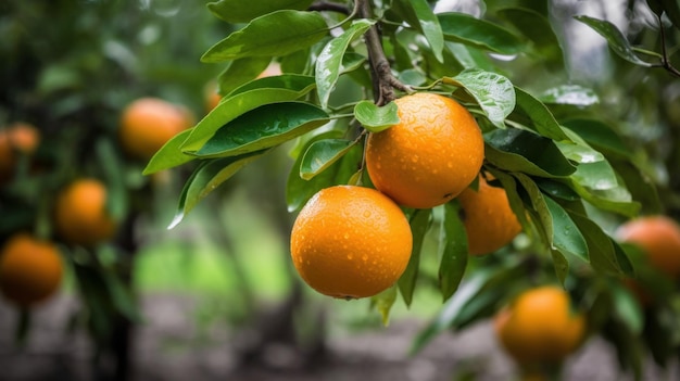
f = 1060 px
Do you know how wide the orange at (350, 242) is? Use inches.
2.9 inches.
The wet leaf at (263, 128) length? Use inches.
3.3 inches.
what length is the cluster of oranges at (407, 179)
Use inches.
5.5 inches.
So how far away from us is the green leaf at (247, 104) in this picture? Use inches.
25.8 inches.
